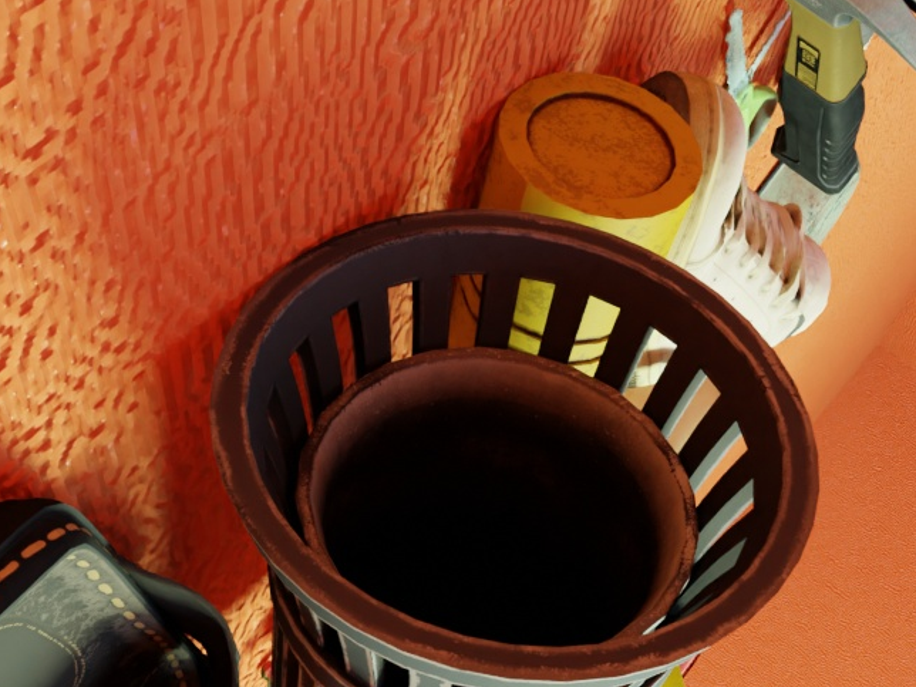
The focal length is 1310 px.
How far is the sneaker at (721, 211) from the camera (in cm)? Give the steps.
Opposite edges: (660, 73), (650, 384)
Real span parallel to the image plane ~ 13.9 cm
Apparent span = sqrt((660 - 650)**2 + (384 - 73)**2) = 311 px
Depth = focal length * real span / apparent span = 1310 * 13.9 / 311 = 58.5 cm
